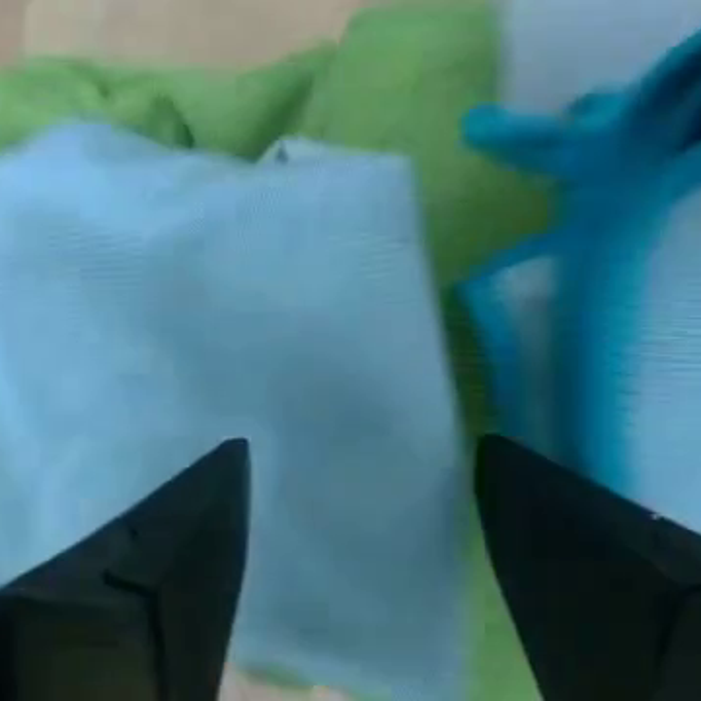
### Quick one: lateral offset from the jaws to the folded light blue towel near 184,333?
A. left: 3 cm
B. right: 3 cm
A

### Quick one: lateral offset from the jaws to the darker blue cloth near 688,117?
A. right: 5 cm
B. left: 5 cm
A

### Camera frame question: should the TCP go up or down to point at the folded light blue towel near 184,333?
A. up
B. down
A

